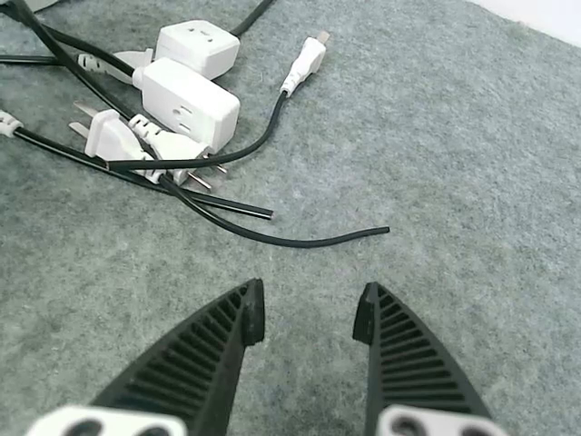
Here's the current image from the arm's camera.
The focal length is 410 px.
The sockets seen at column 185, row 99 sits 7.9 inches from the camera.
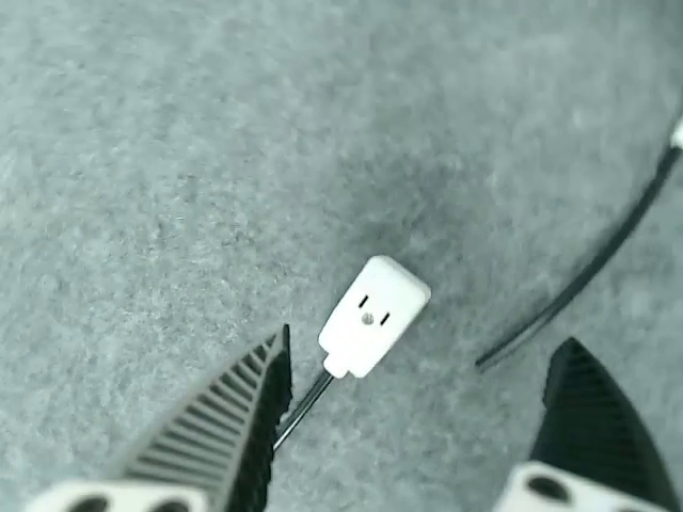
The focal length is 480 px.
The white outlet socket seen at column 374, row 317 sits 8.3 inches from the camera.
